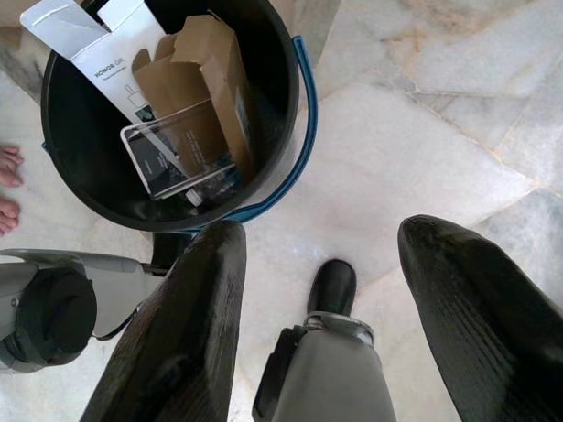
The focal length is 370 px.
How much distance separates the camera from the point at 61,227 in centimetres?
73.6

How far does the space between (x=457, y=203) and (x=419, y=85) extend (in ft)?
0.679

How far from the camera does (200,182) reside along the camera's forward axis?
23.76 inches

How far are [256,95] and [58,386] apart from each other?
2.227ft

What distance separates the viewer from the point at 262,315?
0.664m

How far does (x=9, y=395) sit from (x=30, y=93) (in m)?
0.615

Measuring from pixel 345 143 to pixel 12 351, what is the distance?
1.727 ft

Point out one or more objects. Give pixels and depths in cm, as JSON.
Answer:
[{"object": "black rubbish bin", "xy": [288, 72], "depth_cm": 38.3}]

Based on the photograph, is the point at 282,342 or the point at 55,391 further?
the point at 55,391

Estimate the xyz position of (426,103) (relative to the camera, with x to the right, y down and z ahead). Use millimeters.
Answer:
(242, -180, 619)

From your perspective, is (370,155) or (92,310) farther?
(370,155)

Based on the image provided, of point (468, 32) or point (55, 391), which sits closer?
point (468, 32)

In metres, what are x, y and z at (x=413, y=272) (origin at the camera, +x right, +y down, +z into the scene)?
(0.033, 0.016, 0.095)

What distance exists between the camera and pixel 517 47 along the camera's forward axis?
23.43 inches

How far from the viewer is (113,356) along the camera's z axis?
0.202 feet

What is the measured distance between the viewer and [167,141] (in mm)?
548

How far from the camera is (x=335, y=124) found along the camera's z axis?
2.097 feet

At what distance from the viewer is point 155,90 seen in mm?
473
